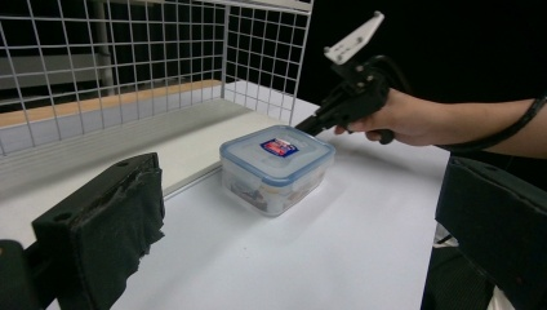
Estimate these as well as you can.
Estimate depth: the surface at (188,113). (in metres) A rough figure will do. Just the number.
0.46
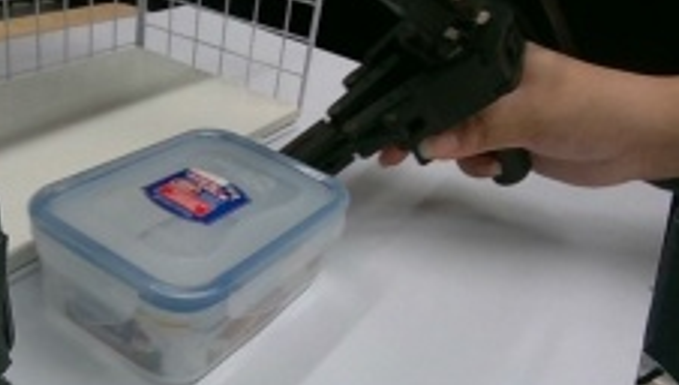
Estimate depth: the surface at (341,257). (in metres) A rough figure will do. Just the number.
0.35
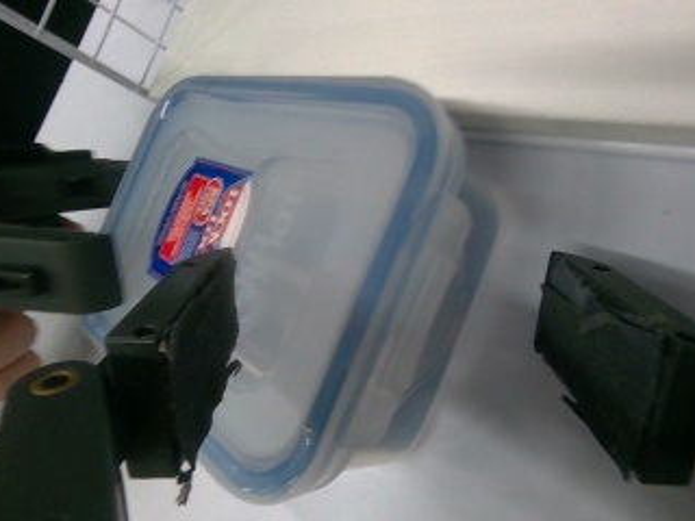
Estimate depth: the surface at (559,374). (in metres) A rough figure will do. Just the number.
0.09
